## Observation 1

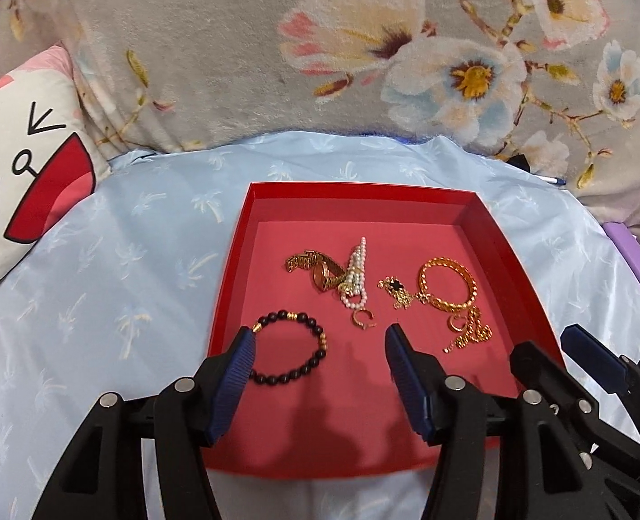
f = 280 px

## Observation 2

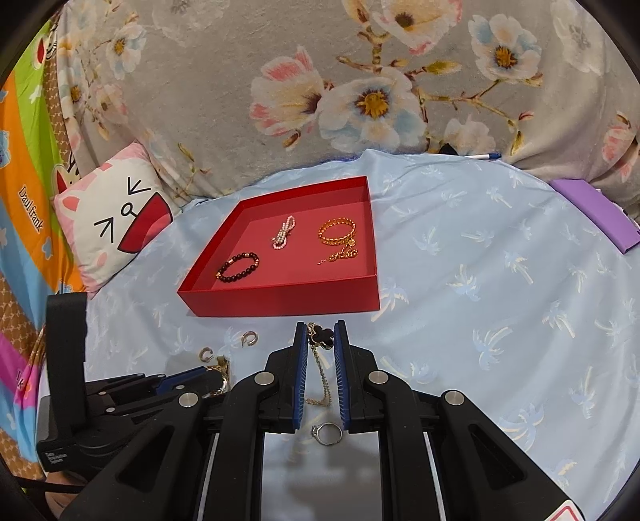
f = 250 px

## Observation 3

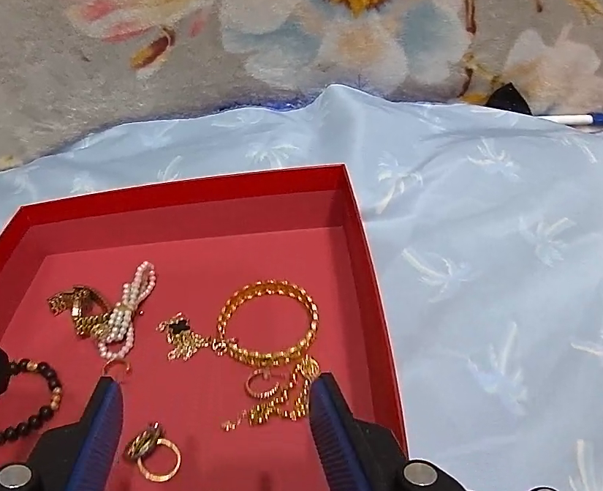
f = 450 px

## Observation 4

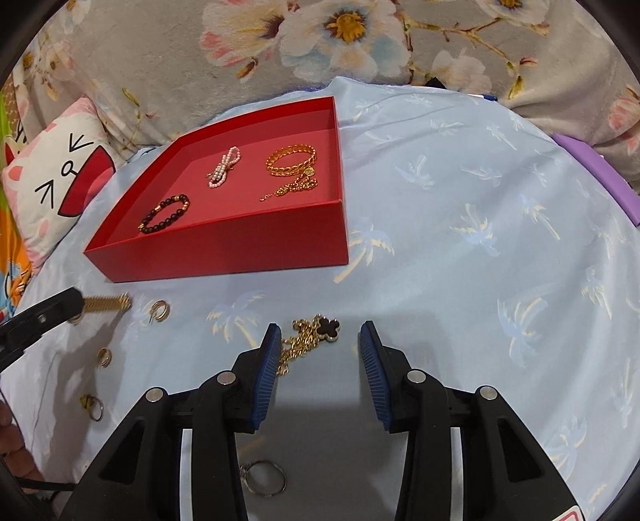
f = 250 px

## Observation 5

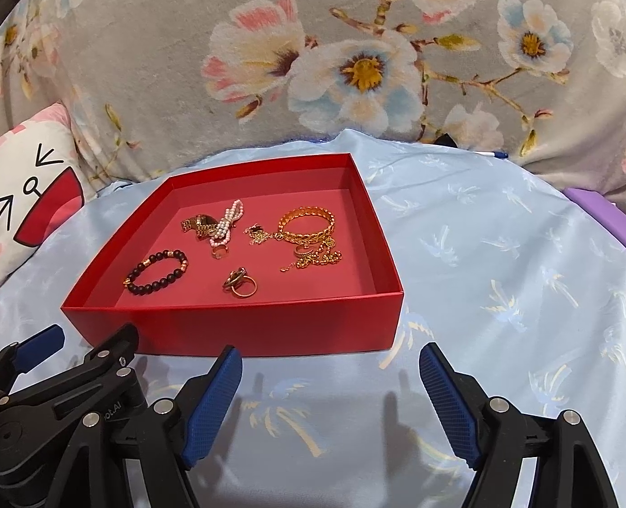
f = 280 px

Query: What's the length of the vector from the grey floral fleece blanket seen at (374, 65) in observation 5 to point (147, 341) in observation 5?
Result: 45.7cm
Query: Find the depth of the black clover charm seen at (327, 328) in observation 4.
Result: 13.0cm
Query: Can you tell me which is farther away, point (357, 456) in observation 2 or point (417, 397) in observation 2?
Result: point (357, 456) in observation 2
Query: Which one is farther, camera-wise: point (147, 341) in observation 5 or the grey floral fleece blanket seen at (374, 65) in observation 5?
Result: the grey floral fleece blanket seen at (374, 65) in observation 5
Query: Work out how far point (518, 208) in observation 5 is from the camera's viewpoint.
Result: 29.4cm
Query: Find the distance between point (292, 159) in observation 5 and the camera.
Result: 32.6cm
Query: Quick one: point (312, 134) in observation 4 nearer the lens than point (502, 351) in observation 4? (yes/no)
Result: no
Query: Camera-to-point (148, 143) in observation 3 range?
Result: 41.5cm
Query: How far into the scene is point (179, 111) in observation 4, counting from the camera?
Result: 39.8cm
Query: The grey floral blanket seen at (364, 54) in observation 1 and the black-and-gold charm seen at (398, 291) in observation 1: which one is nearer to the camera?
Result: the black-and-gold charm
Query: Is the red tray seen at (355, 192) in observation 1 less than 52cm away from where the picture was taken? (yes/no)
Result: yes
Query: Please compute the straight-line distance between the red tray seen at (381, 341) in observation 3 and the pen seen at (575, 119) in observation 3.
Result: 37.7cm
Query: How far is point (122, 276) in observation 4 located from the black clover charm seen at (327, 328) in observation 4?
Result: 19.8cm
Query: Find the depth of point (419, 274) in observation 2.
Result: 27.1cm
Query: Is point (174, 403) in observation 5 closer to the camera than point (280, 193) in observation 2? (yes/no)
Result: yes
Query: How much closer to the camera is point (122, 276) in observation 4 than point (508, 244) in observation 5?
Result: 6.5cm
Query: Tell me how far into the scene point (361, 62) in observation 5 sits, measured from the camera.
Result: 35.8cm
